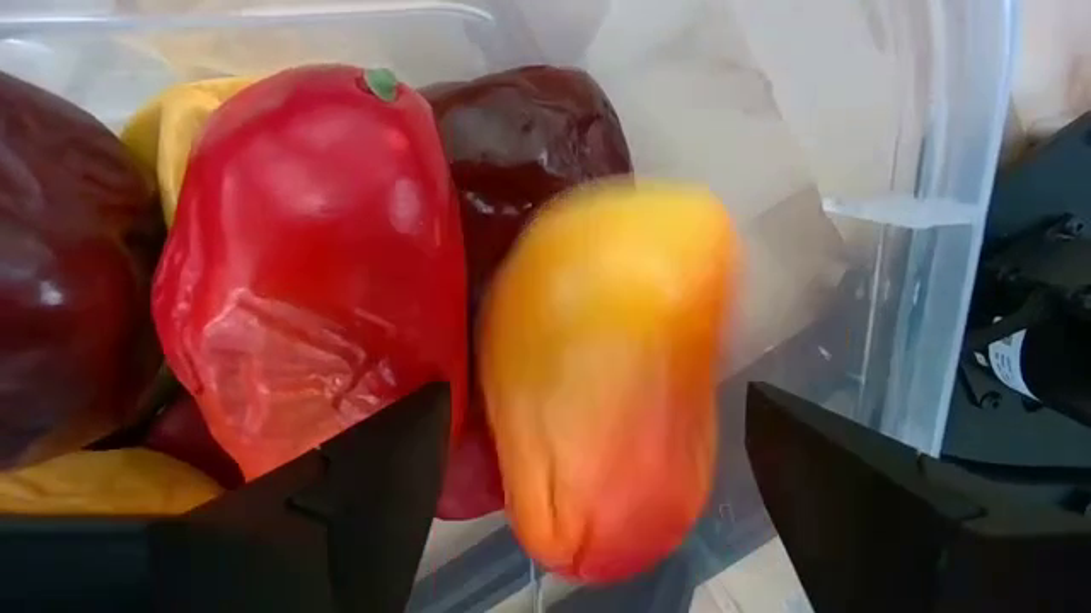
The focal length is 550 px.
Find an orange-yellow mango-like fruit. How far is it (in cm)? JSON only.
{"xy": [600, 322], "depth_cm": 11.0}
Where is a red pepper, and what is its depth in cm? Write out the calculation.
Position in the image: (309, 297)
Edge pixels: (154, 300), (460, 231)
Apparent span = √((460 − 154)² + (300 − 231)²) = 314 px
True span ≈ 5.9 cm
Depth = focal length × true span ÷ apparent span = 550 × 5.9 ÷ 314 = 10.3 cm
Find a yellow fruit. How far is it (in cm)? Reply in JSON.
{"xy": [108, 474], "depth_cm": 13.5}
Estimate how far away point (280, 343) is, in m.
0.104
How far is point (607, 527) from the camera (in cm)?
12.2
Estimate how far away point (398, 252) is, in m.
0.104
